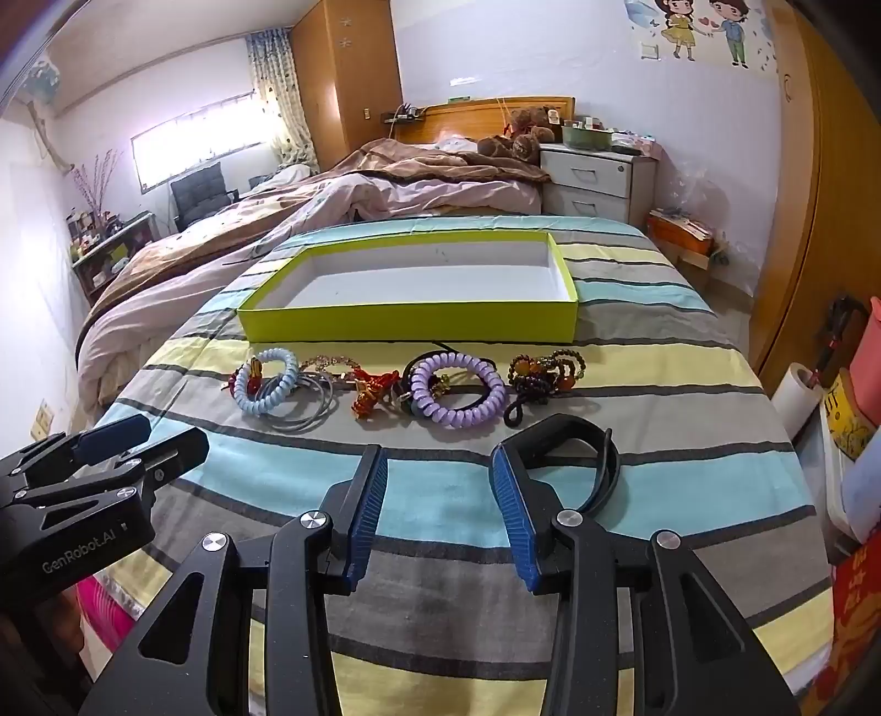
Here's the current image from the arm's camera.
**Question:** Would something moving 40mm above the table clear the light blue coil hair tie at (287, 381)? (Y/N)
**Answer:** Y.

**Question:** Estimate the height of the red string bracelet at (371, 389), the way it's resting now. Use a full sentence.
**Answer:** The red string bracelet at (371, 389) stands 18mm high.

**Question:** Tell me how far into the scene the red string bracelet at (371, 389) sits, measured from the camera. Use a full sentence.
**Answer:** The range from the camera to the red string bracelet at (371, 389) is 190mm.

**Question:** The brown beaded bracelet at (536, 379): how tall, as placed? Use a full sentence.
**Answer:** The brown beaded bracelet at (536, 379) stands 24mm high.

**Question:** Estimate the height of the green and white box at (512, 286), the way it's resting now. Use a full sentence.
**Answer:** As it sits, the green and white box at (512, 286) is 31mm tall.

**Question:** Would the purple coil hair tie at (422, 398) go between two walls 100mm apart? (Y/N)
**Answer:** Y.

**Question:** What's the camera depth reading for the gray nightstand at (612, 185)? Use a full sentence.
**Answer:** The gray nightstand at (612, 185) sits 999mm from the camera.

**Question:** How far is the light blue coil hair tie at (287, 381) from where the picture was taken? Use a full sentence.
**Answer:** The camera is separated from the light blue coil hair tie at (287, 381) by 204mm.

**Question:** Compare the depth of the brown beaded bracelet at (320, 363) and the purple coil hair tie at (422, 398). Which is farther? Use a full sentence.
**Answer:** Comparing how far the brown beaded bracelet at (320, 363) and the purple coil hair tie at (422, 398) are from the camera, the farther is the brown beaded bracelet.

